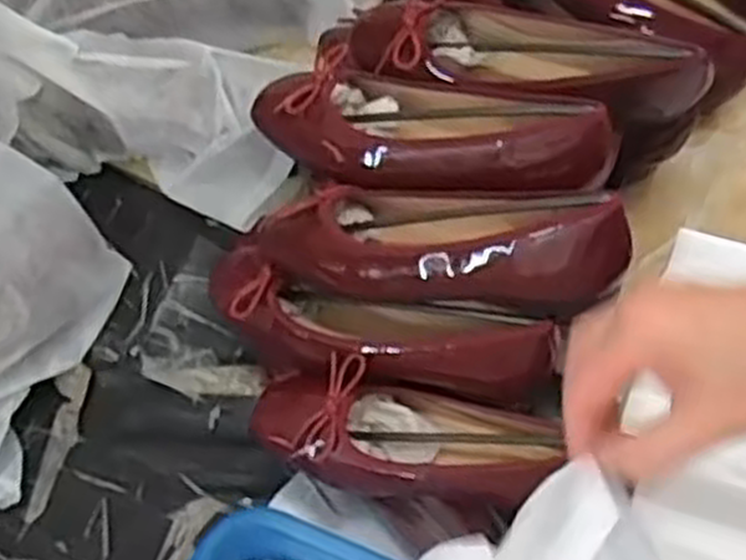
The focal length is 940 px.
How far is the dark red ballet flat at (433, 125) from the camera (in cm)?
60.1
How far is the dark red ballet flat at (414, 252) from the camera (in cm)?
57.4
